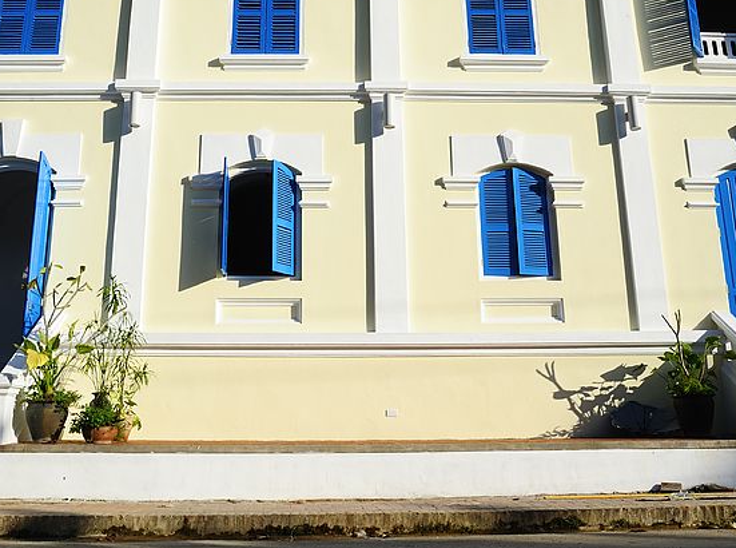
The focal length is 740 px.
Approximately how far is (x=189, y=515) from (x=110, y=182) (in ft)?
15.1

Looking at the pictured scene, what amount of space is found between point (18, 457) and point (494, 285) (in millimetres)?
5260

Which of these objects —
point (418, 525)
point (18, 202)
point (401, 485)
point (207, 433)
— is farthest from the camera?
point (18, 202)

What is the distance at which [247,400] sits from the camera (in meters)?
8.09

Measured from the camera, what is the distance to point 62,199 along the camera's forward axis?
844cm

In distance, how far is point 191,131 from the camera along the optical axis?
8.78 metres

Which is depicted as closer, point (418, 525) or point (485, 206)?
point (418, 525)

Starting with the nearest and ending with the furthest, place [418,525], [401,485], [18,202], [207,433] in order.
[418,525]
[401,485]
[207,433]
[18,202]

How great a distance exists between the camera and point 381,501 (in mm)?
6366

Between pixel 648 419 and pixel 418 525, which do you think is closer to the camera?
pixel 418 525

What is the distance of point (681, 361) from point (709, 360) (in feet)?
2.11

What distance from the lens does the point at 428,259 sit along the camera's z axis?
8577 millimetres

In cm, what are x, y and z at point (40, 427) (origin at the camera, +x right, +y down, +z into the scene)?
(-302, 141, 670)

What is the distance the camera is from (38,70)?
8.91 m

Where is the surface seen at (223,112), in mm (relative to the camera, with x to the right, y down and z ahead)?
(-1771, -1976, 8879)

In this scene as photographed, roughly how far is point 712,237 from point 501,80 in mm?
3133

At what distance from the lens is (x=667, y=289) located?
871cm

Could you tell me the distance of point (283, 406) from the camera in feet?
26.5

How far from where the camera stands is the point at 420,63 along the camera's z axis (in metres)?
9.24

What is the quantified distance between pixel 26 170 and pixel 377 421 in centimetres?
515

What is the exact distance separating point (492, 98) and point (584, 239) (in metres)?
2.08

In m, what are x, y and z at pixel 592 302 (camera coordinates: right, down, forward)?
(2.58, 0.32, 8.64)

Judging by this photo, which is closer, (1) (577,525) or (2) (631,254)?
(1) (577,525)
